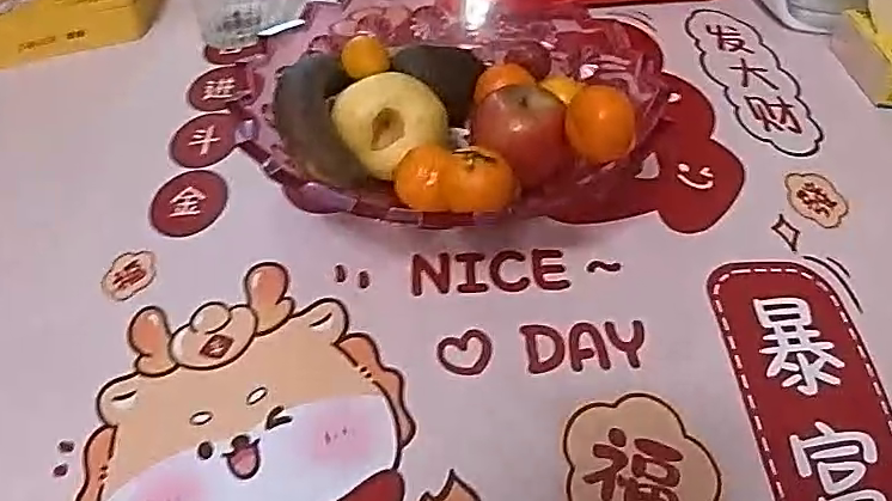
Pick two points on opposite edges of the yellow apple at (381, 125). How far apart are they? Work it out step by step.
Actual size ≈ 6.2 cm
Endpoints: (348, 150), (429, 90)
Size in the image = sqrt((429 - 348)^2 + (150 - 90)^2) = 101 px
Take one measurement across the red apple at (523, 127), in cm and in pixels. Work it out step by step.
Actual size ≈ 6.4 cm
Endpoints: (486, 94), (565, 164)
Size in the image = sqrt((565 - 486)^2 + (164 - 94)^2) = 106 px
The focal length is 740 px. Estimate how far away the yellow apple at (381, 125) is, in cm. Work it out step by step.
Depth = focal length * actual size / size in the image = 740 * 6.2 / 101 = 45.4 cm
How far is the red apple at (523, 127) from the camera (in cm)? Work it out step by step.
Depth = focal length * actual size / size in the image = 740 * 6.4 / 106 = 44.7 cm
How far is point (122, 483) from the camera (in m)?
0.342
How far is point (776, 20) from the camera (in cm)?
63.4
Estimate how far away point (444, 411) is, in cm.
37.2
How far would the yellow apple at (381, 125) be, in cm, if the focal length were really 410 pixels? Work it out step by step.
Depth = focal length * actual size / size in the image = 410 * 6.2 / 101 = 25.2 cm
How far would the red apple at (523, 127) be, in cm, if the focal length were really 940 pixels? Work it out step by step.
Depth = focal length * actual size / size in the image = 940 * 6.4 / 106 = 56.8 cm
